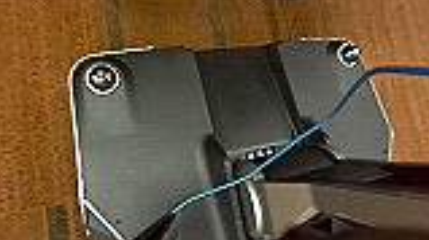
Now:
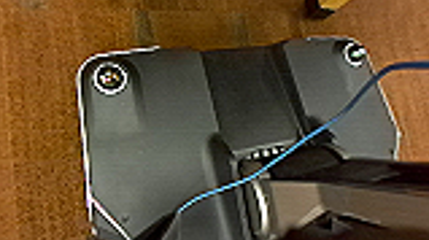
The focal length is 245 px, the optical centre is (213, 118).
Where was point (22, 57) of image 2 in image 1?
out of view
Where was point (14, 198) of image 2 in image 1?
out of view
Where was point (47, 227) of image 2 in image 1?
[2, 196]
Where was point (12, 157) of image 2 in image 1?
out of view
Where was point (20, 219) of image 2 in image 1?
out of view
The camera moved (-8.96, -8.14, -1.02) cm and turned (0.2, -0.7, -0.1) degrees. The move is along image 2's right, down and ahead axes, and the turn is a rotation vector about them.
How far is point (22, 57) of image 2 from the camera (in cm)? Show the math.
Match in image 1: out of view, so can't triangulate
Depth ~ 65.0 cm
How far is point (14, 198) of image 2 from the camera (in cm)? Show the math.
Match in image 1: out of view, so can't triangulate
Depth ~ 59.8 cm
